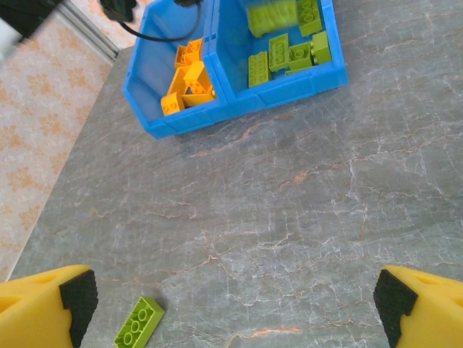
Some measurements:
A person facing the same way as the camera: which side of the divider at pixel (218, 54) is the lime green legos at pixel (293, 51) on for them, right or left?
right
With x increasing to the right across the image, is the x-coordinate of the orange legos at pixel (187, 82) less than that of the lime green legos at pixel (293, 51)?
yes
